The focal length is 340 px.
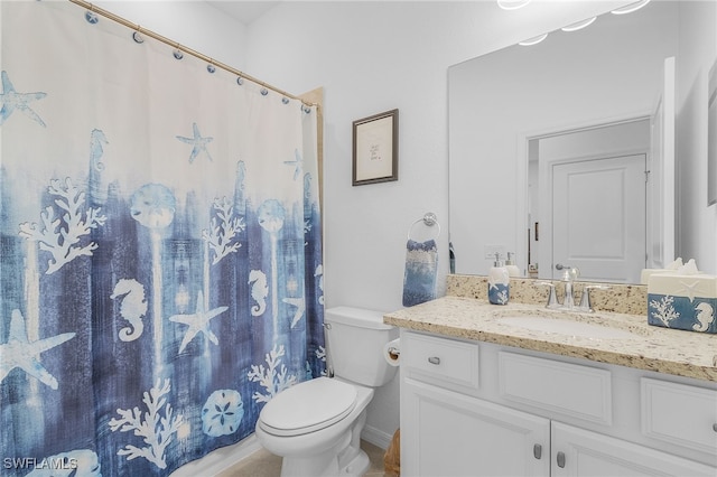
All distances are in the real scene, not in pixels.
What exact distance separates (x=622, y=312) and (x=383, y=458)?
1.30m

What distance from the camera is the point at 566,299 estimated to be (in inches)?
52.6

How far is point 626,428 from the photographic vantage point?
845 mm

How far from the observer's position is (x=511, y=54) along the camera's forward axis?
150cm

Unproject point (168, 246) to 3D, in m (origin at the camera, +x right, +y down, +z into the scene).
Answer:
(-0.80, 0.04, 1.44)

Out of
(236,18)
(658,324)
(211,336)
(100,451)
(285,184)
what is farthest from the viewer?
(236,18)

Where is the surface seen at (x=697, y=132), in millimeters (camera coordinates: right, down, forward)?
(1082, -338, 1097)

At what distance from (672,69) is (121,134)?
2.02m

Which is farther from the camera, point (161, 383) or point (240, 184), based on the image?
point (240, 184)

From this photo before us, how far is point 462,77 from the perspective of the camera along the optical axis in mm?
1616

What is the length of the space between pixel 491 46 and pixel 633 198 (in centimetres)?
88

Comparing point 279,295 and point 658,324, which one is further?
point 279,295

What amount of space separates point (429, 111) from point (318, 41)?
964 mm

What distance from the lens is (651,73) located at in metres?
1.23

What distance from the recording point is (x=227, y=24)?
2.53 metres

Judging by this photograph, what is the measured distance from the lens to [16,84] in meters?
1.08

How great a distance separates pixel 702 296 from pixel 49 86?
2.12 m

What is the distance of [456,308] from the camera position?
1.38 m

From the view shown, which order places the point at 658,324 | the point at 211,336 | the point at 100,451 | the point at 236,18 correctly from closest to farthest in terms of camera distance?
the point at 658,324
the point at 100,451
the point at 211,336
the point at 236,18

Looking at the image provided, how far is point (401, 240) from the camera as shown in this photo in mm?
1828

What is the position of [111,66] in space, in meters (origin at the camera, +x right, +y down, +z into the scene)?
(-0.93, -0.65, 1.30)

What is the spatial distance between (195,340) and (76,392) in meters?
0.43

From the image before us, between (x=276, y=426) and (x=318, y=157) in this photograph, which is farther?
(x=318, y=157)
